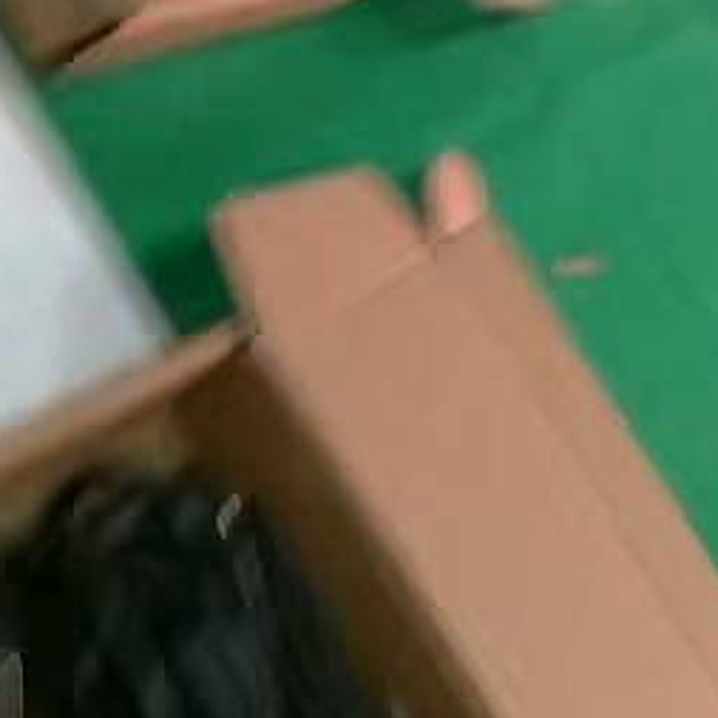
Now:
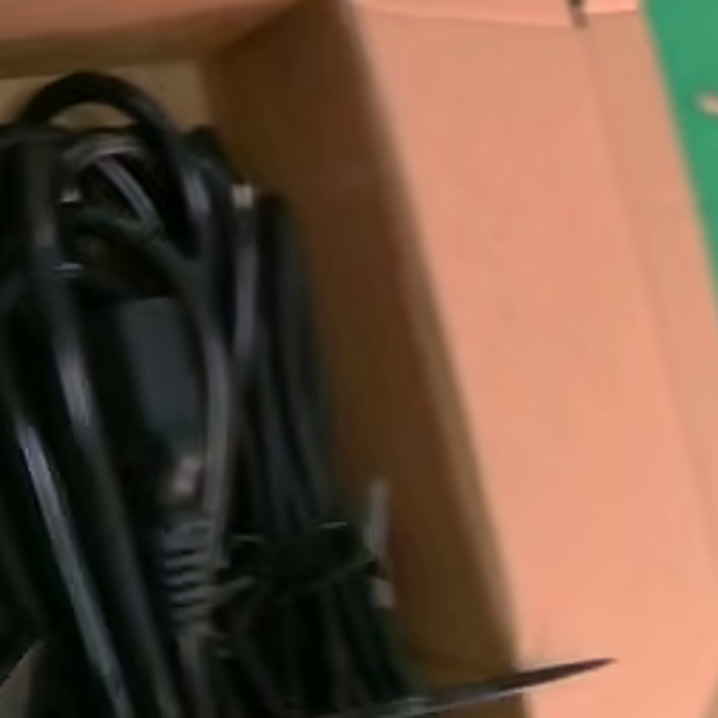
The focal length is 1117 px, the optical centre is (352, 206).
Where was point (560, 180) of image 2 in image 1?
[465, 392]
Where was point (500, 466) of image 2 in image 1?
[485, 654]
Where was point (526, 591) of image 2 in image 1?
out of view
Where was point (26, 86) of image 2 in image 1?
[45, 487]
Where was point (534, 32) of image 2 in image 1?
[406, 278]
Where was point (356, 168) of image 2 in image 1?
[307, 466]
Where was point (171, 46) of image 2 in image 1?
[142, 417]
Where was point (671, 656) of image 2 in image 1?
out of view
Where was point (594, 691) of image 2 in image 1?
out of view
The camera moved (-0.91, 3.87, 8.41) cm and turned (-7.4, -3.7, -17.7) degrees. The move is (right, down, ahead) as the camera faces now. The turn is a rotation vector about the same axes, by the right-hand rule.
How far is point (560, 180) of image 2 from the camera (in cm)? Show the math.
In image 1: (465, 392)
Lens distortion: small
Corrected for the turn = (465, 392) rotated by (7.4, 3.7, 17.7) degrees = (496, 285)
Shift in y = 285 - 180 = 105 px
Pixels from centre = 285 - 206 = 79 px
Depth = (focal length * move down - pixels from centre * move ahead) / shift = (1117 * 3.87 - 79 * 8.41) / 105 = (4322.79 - 664.39) / 105 = 3658.4 / 105 = 34.8 cm
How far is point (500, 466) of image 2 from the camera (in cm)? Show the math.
In image 1: (485, 654)
Lens distortion: small
Corrected for the turn = (485, 654) rotated by (7.4, 3.7, 17.7) degrees = (434, 527)
Shift in x = 434 - 500 = -66 px
Pixels from centre = 434 - 352 = 82 px
Depth = (focal length * move right - pixels from centre * move ahead) / shift = (1117 * (-0.91) - 82 * 8.41) / (-66) = (-1016.47 - 689.62) / (-66) = -1706.09 / (-66) = 25.8 cm
